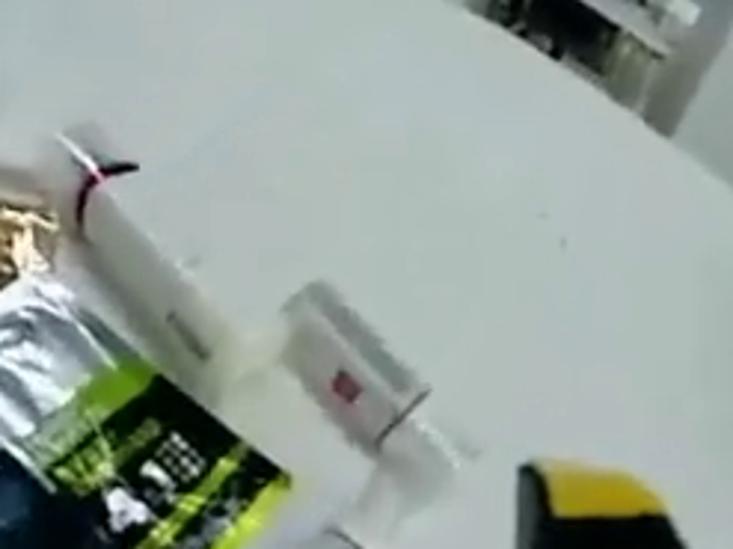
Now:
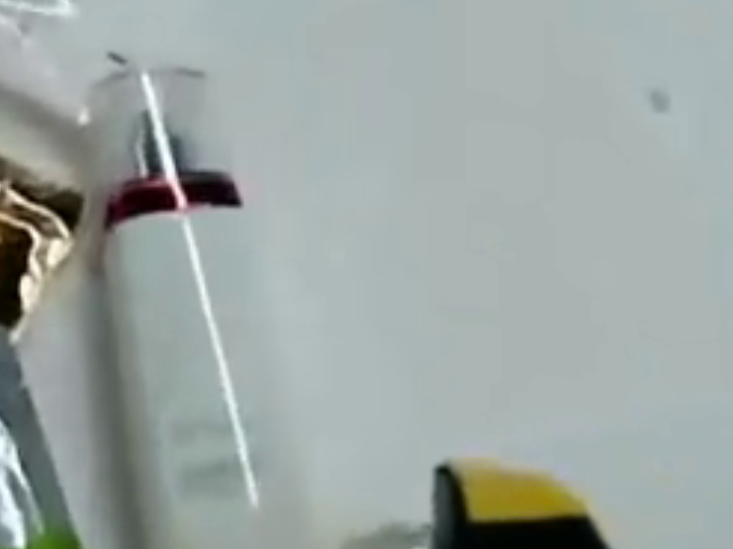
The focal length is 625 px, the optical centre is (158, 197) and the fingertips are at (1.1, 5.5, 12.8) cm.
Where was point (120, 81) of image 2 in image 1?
[50, 141]
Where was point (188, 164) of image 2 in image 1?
[105, 163]
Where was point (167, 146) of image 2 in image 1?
[89, 160]
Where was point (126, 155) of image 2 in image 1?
[69, 174]
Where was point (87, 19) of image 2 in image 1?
[14, 115]
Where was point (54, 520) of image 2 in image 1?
[120, 350]
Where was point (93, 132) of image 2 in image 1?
[43, 170]
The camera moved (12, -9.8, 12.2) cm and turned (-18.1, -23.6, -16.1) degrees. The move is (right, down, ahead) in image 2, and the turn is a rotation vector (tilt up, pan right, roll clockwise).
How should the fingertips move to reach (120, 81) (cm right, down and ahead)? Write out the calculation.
Same point in image 1: (50, 141)
Lens distortion: small
With the camera's turn undone = (50, 141) rotated by (18.1, 23.6, 16.1) degrees = (365, -68)
Shift in x = 365 - 120 = 245 px
Pixels from centre = 365 - 158 = 207 px
Depth = (focal length * move right - pixels from centre * move ahead) / shift = (625 * 12 - 207 * 12.2) / 245 = (7500 - 2525.4) / 245 = 4974.6 / 245 = 20.3 cm
Right of the camera = (x - centre x) * depth / focal length = (120 - 158) * 20.3 / 625 = -1.2 cm
Down from the camera = (y - centre y) * depth / focal length = (81 - 197) * 20.3 / 625 = -3.8 cm
From the fingertips = (right, down, depth) - fingertips = (-1.2, -3.8, 20.3) - (1.1, 5.5, 12.8) = (-2.3, -9.3, 7.5) cm
Between the fingers? no
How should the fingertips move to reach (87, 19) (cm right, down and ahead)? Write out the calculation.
Same point in image 1: (14, 115)
Lens distortion: small
With the camera's turn undone = (14, 115) rotated by (18.1, 23.6, 16.1) degrees = (335, -106)
Shift in x = 335 - 87 = 248 px
Pixels from centre = 335 - 158 = 177 px
Depth = (focal length * move right - pixels from centre * move ahead) / shift = (625 * 12 - 177 * 12.2) / 248 = (7500 - 2159.4) / 248 = 5340.6 / 248 = 21.5 cm
Right of the camera: about -2.5 cm
Down from the camera: about -6.3 cm
From the fingertips = (right, down, depth) - fingertips = (-2.5, -6.3, 21.5) - (1.1, 5.5, 12.8) = (-3.6, -11.8, 8.7) cm
Between the fingers? no
